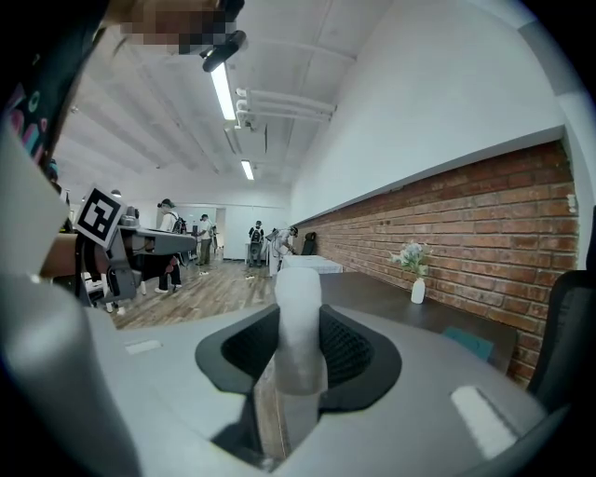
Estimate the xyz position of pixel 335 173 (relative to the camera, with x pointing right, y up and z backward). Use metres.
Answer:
(0.401, 0.700, -1.495)

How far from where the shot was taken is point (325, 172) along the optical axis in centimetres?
181.0

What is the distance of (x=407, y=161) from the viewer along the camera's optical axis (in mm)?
600

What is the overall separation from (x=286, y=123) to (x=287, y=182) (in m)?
2.719

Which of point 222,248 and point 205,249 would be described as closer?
point 205,249

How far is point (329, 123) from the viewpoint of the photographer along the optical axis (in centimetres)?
165.5

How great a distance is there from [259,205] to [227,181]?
140.2cm

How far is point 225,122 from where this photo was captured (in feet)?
5.550

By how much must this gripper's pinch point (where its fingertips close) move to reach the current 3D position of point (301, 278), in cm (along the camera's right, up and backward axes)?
(0.8, 1.9, -0.4)

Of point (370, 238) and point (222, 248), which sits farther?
point (222, 248)

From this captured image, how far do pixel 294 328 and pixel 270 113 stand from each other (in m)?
2.292

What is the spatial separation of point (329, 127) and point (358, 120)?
2.633 ft

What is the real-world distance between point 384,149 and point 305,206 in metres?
2.084

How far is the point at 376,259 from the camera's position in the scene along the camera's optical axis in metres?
1.014

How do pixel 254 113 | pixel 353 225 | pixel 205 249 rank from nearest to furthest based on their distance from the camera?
pixel 353 225
pixel 254 113
pixel 205 249

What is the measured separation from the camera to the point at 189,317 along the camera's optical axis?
1297 mm

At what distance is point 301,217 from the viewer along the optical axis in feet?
10.375

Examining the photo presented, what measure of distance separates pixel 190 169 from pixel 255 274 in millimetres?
4313

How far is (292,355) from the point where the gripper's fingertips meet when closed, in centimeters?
4.3

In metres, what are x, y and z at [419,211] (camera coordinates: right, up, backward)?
(0.692, 0.136, -0.668)

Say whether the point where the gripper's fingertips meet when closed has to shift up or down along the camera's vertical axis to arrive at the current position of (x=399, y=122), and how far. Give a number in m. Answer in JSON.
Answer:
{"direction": "up", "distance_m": 0.722}

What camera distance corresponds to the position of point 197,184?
4.035 m

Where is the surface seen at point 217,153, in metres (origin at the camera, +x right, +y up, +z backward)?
(-2.363, 2.346, -3.339)

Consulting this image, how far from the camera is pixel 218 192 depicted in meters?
4.257

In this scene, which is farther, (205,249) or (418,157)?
(205,249)

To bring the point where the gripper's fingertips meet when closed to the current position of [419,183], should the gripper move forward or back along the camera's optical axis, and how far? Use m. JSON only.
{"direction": "forward", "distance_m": 0.545}

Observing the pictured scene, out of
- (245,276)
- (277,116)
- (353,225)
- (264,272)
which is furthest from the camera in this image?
(264,272)
